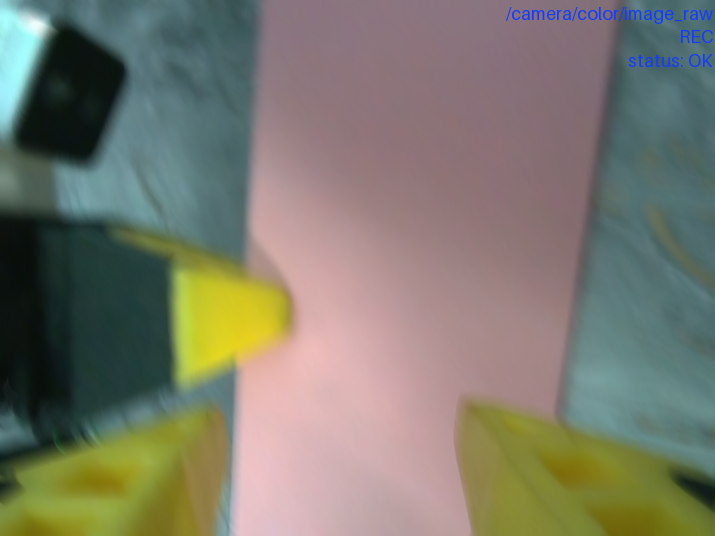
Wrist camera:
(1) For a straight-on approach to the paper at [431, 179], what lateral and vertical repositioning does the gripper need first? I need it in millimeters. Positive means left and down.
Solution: [-27, -33]
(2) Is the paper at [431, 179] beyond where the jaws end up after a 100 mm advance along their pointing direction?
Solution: no
